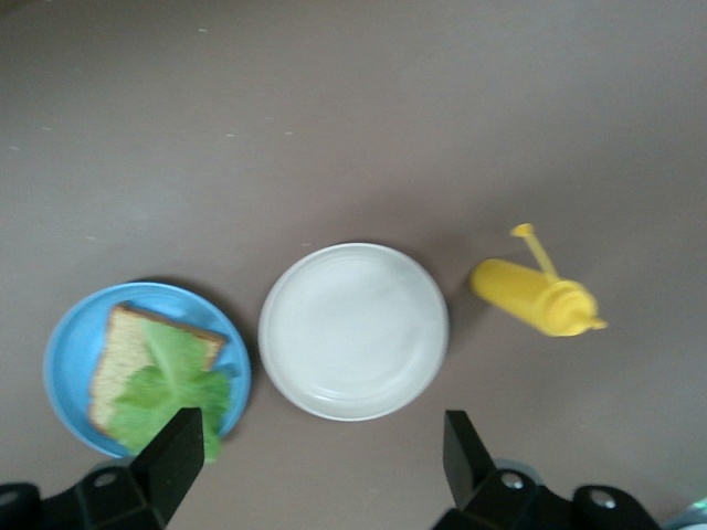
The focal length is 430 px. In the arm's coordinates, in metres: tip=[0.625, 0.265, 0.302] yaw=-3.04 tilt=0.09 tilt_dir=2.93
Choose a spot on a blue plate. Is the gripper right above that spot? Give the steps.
Blue plate: at (74, 348)
Where the gripper would land: (320, 283)
Error right in the image: about -0.258 m
Error up in the image: about -0.063 m
Image right, in the arm's axes = (cos(yaw), sin(yaw)) = (cos(-3.04), sin(-3.04)) = (-0.995, -0.101)
Image up, in the arm's axes = (-sin(yaw), cos(yaw)) = (0.101, -0.995)
Move = error right * image right + error up * image up = -0.258 * (-0.995, -0.101) + (-0.063) * (0.101, -0.995) = (0.250, 0.089) m
Goal = tip + move = (0.625, 0.265) + (0.250, 0.089) = (0.875, 0.354) m
Length of the move = sqrt(0.250^2 + 0.089^2) = 0.265 m
Lined up (within 0.02 m)? 0.265 >= 0.02, so no
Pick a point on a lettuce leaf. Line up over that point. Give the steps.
Lettuce leaf: at (170, 385)
Where the gripper would land: (320, 283)
Error right in the image: about -0.151 m
Error up in the image: about -0.095 m
Image right, in the arm's axes = (cos(yaw), sin(yaw)) = (cos(-3.04), sin(-3.04)) = (-0.995, -0.101)
Image up, in the arm's axes = (-sin(yaw), cos(yaw)) = (0.101, -0.995)
Move = error right * image right + error up * image up = -0.151 * (-0.995, -0.101) + (-0.095) * (0.101, -0.995) = (0.141, 0.110) m
Goal = tip + move = (0.625, 0.265) + (0.141, 0.110) = (0.766, 0.375) m
Length of the move = sqrt(0.141^2 + 0.110^2) = 0.179 m
Lined up before the move (within 0.02 m)? 0.179 >= 0.02, so no
